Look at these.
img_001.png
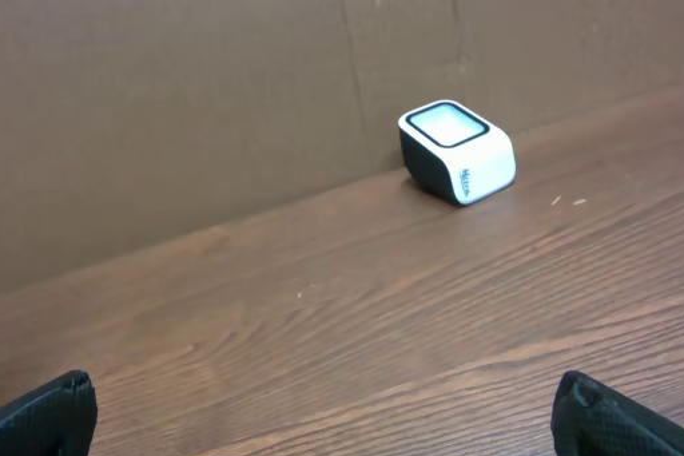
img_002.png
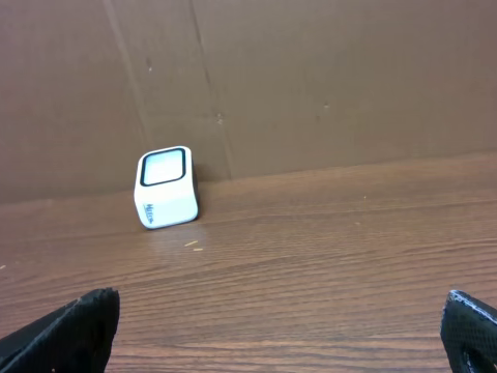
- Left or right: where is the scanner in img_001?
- Right
